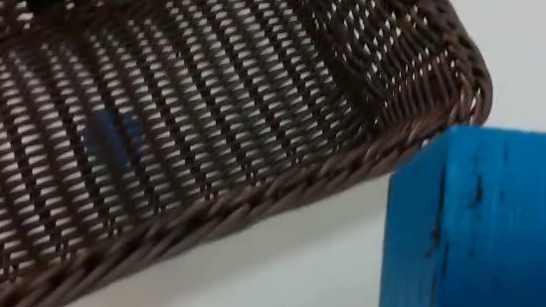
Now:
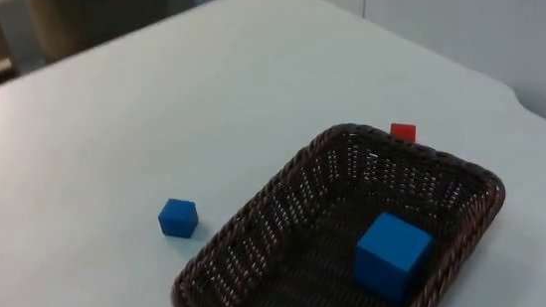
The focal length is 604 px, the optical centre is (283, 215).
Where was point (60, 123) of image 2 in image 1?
out of view
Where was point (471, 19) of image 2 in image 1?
out of view
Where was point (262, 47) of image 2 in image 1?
out of view
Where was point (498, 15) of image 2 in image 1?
out of view
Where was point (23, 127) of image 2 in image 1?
out of view
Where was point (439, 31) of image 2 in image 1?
out of view
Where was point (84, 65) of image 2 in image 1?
out of view
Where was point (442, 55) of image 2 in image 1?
out of view
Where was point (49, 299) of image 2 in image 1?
out of view
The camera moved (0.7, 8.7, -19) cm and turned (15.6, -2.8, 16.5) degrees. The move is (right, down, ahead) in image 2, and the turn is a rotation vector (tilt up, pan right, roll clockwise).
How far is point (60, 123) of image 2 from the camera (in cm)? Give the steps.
Same point in image 1: out of view, so can't triangulate
Depth by eye ≈ 77.4 cm
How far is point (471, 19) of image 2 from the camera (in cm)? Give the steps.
Same point in image 1: out of view, so can't triangulate
Depth by eye ≈ 78.2 cm
